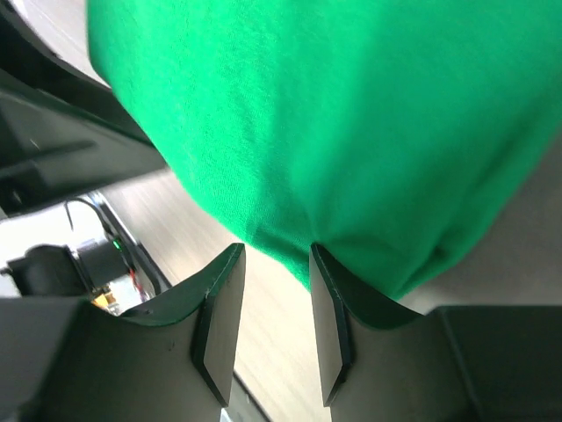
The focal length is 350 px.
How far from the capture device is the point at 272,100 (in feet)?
0.39

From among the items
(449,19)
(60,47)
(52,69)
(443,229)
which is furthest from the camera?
(60,47)

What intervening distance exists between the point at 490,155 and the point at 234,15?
3.60 inches

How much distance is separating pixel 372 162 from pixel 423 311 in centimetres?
5.8

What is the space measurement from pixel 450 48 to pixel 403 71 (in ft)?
0.04

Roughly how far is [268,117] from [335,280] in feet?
0.20

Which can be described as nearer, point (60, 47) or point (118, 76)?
point (118, 76)

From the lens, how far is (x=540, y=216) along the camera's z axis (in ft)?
0.27

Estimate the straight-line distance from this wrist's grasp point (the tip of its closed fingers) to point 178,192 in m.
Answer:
0.14

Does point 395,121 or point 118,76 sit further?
point 118,76

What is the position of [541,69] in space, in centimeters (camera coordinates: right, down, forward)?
(5.4, -2.9, 7.1)

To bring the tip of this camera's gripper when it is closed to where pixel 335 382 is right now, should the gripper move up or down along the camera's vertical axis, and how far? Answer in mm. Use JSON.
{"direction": "down", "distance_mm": 23}

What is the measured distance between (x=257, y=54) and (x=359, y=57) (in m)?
0.04

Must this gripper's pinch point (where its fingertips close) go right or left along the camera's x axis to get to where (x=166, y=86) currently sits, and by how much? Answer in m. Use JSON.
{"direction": "left", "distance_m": 0.046}

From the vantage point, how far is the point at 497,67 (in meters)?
0.07

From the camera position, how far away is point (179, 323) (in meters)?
0.06

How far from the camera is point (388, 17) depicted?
0.09m

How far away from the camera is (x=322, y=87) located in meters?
0.10

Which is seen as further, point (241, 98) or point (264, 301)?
point (264, 301)

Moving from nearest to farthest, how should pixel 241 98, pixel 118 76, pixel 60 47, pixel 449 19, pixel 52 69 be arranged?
pixel 449 19 < pixel 241 98 < pixel 118 76 < pixel 52 69 < pixel 60 47

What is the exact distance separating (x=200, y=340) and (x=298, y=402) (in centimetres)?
20.6

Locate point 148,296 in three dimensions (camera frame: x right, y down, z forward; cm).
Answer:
(-19.1, 12.3, 49.0)

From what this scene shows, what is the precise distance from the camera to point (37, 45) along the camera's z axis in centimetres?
19.6

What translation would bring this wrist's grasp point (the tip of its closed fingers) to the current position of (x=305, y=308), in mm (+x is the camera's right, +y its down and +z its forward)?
(15, 34, 36)

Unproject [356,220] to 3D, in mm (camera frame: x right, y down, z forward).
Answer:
(25, 3, 116)

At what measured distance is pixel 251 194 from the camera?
136mm

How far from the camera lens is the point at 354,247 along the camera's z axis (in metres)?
0.12
